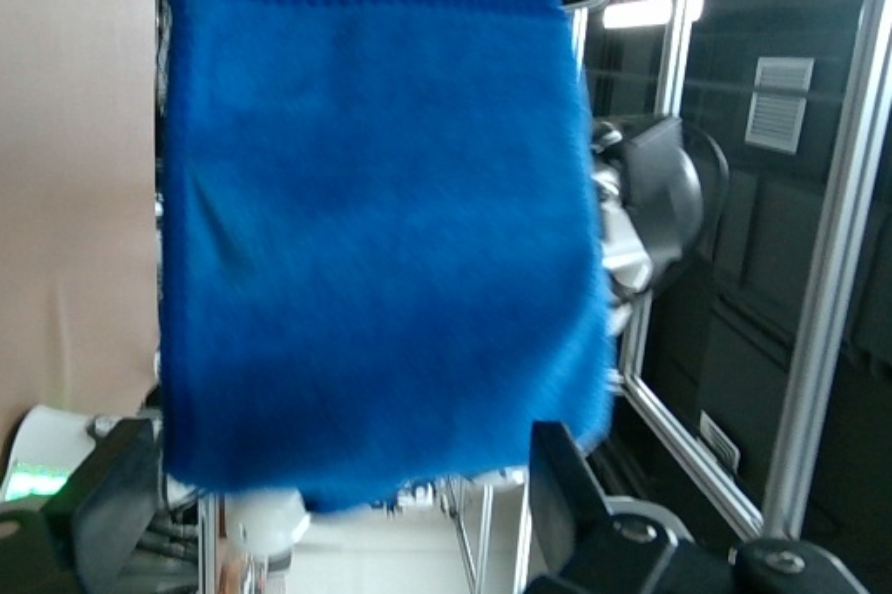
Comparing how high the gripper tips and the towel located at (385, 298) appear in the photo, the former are lower.
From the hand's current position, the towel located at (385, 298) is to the right.
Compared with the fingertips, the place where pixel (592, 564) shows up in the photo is lower.
